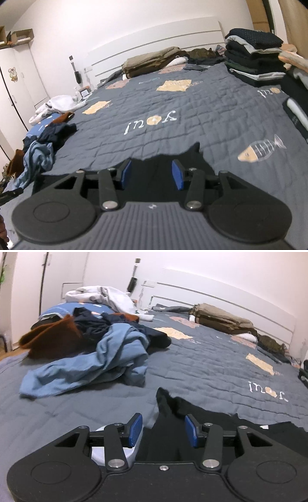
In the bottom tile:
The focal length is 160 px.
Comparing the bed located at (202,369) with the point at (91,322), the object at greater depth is the bed located at (202,369).
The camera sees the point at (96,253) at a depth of 1661 mm.
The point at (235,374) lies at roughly 543 mm from the camera.
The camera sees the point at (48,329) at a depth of 323 mm.
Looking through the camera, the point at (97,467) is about 56 mm away.
